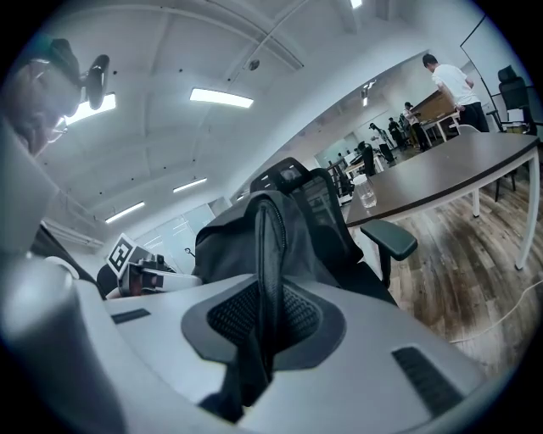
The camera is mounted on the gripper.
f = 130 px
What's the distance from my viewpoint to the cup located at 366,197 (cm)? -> 56.3
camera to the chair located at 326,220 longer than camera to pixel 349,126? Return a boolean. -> false
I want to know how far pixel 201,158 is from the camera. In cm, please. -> 411.3
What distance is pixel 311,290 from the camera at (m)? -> 0.076
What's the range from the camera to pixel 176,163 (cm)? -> 352.3
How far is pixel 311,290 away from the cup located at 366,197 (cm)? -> 67.8
